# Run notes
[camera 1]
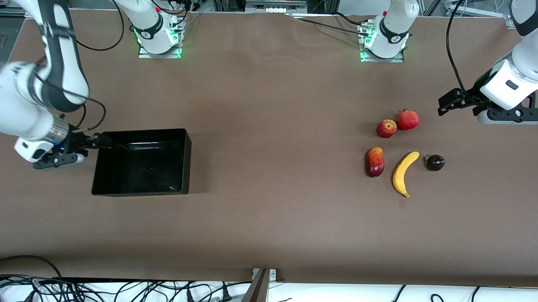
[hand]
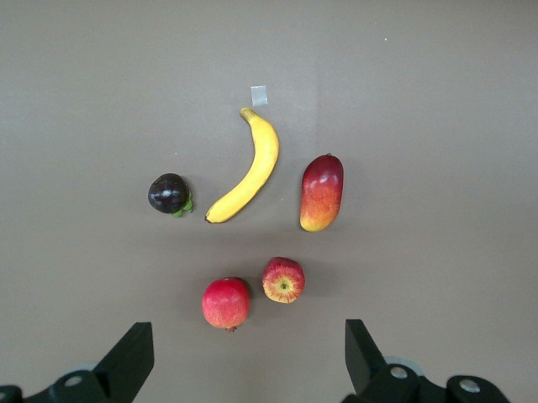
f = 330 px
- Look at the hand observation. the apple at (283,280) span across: 6.6 cm.
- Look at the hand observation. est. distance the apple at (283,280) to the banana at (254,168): 17.6 cm.
